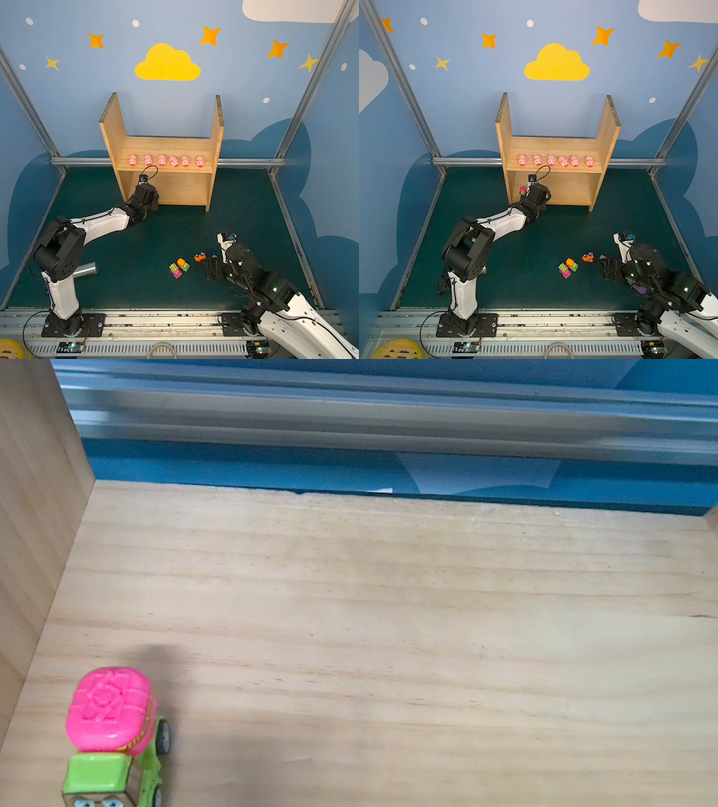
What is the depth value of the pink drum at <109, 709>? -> approx. 0.115 m
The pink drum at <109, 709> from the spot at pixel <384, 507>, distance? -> approx. 0.187 m
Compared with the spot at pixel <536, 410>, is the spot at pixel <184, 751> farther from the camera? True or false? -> false
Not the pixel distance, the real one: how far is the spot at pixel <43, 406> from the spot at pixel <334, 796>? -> approx. 0.207 m
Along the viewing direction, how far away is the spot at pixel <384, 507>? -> approx. 0.257 m
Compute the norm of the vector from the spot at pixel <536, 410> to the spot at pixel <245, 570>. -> approx. 0.221 m
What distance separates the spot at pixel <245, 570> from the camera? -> approx. 0.205 m
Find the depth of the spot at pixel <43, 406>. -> approx. 0.180 m
